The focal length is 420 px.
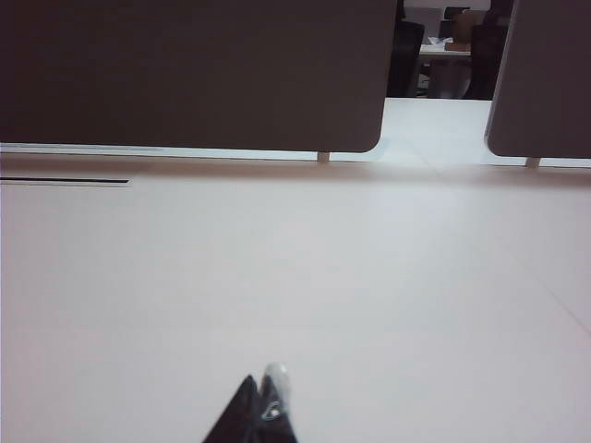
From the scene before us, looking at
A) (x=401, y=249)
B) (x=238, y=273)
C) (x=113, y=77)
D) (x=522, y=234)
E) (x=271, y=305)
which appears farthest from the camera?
(x=113, y=77)

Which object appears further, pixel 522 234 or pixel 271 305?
pixel 522 234

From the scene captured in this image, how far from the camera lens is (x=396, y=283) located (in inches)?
17.32

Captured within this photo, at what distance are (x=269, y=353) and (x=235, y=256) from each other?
158 millimetres

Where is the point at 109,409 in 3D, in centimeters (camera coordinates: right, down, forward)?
(-13.0, 12.8, 28.6)

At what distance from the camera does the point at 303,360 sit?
0.34 meters

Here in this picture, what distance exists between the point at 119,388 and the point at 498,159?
0.81 m

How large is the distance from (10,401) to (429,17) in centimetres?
410.3

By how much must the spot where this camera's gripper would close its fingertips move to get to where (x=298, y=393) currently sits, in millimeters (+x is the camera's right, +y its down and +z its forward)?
(7, 89, 210)

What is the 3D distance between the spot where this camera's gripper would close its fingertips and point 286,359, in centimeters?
25.0

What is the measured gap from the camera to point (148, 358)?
0.33 metres

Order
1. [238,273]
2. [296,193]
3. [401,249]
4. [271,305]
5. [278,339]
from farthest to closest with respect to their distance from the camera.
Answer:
[296,193], [401,249], [238,273], [271,305], [278,339]

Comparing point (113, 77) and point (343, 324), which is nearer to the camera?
point (343, 324)

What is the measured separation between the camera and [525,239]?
0.55 metres

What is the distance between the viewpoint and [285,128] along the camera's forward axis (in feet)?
2.46

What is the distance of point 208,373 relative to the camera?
0.32m

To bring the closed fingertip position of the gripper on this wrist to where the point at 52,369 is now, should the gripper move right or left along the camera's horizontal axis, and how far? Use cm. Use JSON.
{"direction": "left", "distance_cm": 17.7}

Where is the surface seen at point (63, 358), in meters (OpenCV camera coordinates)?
(-0.184, 0.107, 0.326)

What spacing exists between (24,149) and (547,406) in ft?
2.86

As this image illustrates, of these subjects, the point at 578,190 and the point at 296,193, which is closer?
the point at 296,193

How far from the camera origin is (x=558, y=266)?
490mm

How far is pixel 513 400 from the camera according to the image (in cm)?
31.0

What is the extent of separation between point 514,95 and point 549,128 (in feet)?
0.32

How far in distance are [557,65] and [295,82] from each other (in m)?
0.45

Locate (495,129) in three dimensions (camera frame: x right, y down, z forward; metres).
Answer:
(0.359, -0.167, 0.778)

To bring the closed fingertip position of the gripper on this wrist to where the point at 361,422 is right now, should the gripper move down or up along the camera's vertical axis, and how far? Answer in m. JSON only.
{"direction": "down", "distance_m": 0.100}

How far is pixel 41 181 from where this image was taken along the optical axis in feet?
2.13
